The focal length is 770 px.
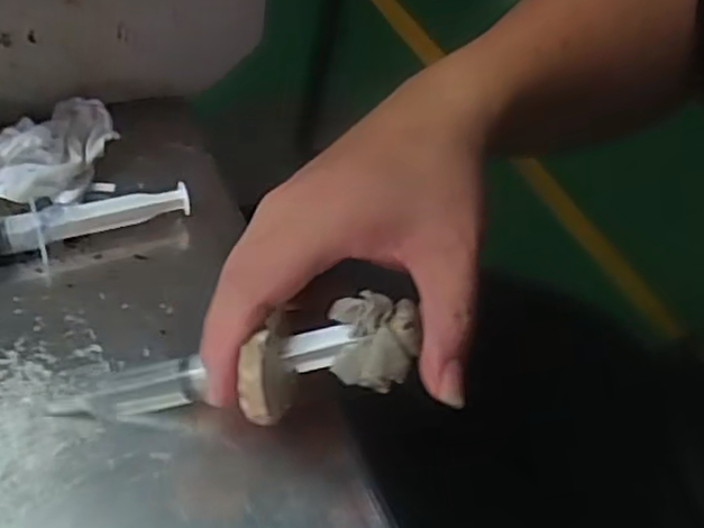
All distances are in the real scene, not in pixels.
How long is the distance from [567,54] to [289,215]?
15.7cm

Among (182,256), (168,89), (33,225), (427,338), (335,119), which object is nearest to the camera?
(427,338)

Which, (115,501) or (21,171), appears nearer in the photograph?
(115,501)

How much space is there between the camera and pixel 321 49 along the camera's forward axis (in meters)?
1.545

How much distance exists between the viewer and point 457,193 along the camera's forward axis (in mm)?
283

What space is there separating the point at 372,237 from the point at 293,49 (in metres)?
1.301

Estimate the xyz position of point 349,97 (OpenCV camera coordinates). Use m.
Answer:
(-0.005, -0.361, 1.660)

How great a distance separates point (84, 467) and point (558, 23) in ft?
0.910

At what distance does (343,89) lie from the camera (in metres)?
1.647

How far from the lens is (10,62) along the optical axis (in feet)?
1.203

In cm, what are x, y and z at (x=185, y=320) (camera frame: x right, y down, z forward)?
(-7.6, 2.6, 34.6)

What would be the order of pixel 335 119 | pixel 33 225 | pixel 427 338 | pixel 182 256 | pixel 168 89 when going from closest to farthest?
pixel 427 338
pixel 33 225
pixel 182 256
pixel 168 89
pixel 335 119

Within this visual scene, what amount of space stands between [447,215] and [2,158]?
20.5cm

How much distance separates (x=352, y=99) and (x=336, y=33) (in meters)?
0.167

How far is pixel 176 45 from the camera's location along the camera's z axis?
40.2 cm

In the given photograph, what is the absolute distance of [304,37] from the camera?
1499 millimetres

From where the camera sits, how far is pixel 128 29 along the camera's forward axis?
0.383 m

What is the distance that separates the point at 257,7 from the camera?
0.401m

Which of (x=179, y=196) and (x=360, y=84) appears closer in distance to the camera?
(x=179, y=196)

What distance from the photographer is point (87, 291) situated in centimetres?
34.2

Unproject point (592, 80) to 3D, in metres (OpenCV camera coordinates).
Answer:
(0.109, -0.084, 0.356)

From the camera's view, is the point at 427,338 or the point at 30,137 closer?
the point at 427,338

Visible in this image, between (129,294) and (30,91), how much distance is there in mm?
127
